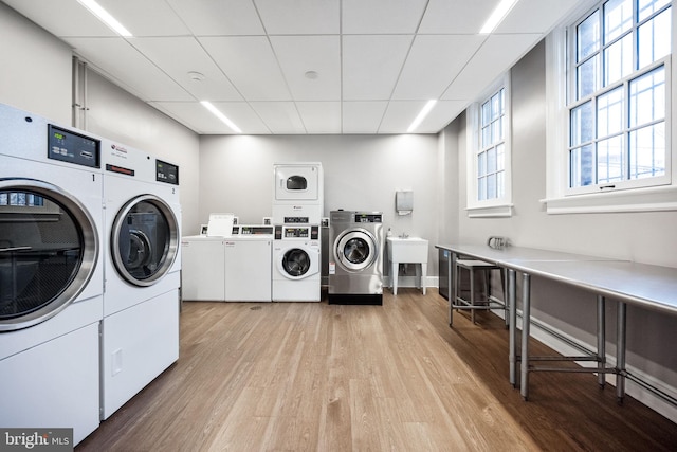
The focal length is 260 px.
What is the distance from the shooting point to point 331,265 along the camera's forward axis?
348cm

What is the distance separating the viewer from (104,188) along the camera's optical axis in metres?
1.33

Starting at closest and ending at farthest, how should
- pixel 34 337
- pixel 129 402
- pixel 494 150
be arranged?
pixel 34 337
pixel 129 402
pixel 494 150

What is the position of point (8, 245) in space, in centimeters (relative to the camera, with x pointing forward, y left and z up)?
(103, 132, -8)

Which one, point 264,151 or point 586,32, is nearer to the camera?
point 586,32

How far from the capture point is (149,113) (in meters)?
3.35

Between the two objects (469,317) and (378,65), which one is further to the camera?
(469,317)

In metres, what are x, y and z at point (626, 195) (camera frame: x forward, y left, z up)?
(1.61, -1.81, 0.19)

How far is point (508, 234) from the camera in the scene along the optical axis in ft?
9.16

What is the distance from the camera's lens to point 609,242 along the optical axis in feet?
5.68

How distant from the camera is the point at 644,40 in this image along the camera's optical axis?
1653mm

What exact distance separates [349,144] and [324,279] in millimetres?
2376

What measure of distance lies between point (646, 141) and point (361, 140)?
11.0ft

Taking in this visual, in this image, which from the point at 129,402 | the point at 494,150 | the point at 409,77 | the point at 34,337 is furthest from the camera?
the point at 494,150

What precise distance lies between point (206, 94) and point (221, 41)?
1.08 metres

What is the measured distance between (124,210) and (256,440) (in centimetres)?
141

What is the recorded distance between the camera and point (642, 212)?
5.07ft

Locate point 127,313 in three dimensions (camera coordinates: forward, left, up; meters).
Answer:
(1.48, 1.22, -0.51)

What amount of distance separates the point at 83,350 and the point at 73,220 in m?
0.63

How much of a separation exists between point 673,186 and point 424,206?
120 inches

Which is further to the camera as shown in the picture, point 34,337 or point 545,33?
point 545,33

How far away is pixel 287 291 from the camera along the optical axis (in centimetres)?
351

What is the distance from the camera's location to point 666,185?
142 cm
